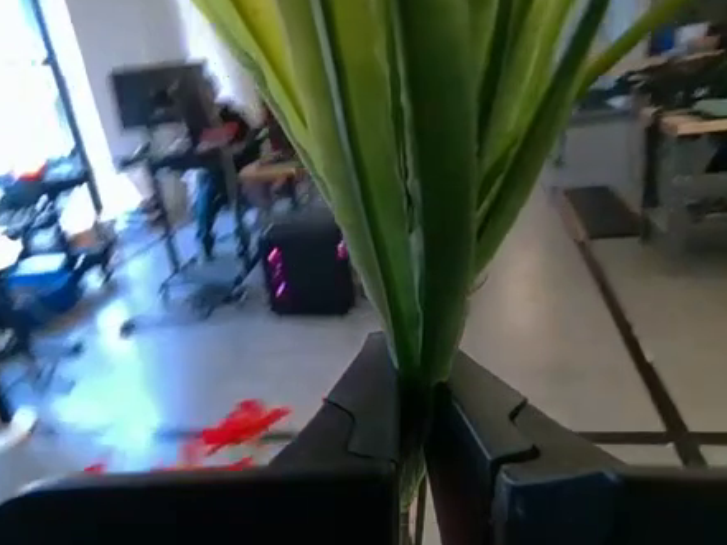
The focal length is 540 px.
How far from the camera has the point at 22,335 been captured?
10.295 feet

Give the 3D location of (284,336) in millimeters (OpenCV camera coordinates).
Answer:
(-435, 353, 2967)

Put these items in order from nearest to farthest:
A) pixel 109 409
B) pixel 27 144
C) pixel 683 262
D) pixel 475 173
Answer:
pixel 475 173 < pixel 109 409 < pixel 683 262 < pixel 27 144

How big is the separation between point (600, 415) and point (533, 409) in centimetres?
213.7

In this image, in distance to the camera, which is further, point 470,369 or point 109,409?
point 109,409

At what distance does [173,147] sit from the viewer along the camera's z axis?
10.719 ft

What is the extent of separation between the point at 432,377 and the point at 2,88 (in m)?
5.105

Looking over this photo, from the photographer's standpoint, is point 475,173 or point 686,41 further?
point 686,41

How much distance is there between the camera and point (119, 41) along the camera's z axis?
4455mm

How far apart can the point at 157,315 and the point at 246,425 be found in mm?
3456

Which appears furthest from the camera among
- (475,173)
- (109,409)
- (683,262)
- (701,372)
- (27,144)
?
(27,144)

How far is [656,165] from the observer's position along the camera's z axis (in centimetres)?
317.6

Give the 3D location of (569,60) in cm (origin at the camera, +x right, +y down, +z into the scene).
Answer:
(3.2, -3.3, 8.1)

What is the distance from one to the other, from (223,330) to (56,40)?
113.48 inches

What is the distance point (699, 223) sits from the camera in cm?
314.0

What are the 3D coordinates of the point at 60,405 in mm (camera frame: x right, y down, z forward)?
(-1488, 655, 2637)

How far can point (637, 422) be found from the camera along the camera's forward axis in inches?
74.83

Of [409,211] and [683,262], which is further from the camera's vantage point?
[683,262]

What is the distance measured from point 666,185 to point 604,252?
0.554 meters

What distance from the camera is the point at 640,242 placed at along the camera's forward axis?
11.227 ft

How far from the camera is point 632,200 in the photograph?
394.8 cm

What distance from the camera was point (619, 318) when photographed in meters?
2.605

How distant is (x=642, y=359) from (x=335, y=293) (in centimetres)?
158.4
